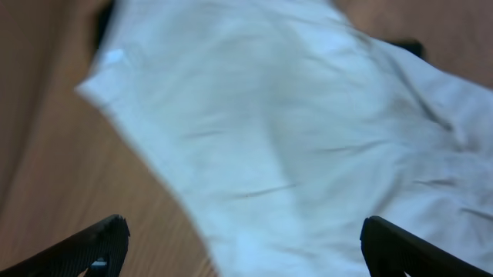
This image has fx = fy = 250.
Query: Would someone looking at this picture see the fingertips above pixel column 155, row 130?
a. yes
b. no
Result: b. no
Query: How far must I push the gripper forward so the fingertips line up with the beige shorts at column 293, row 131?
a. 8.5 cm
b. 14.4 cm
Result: b. 14.4 cm
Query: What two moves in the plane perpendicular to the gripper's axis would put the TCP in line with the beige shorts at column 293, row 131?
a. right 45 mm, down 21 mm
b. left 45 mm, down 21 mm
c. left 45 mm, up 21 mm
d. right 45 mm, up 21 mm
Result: a. right 45 mm, down 21 mm
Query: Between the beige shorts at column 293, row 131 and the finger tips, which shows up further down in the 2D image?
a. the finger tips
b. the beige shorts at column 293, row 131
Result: a. the finger tips
